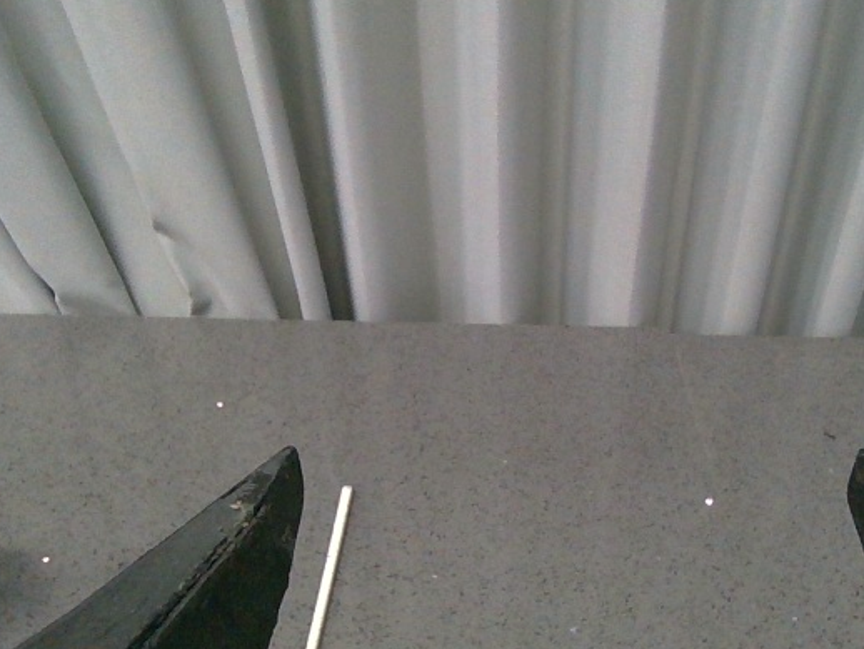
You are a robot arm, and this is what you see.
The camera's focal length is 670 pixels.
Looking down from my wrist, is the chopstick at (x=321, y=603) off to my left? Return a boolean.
true
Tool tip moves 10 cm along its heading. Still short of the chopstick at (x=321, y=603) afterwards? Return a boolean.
true
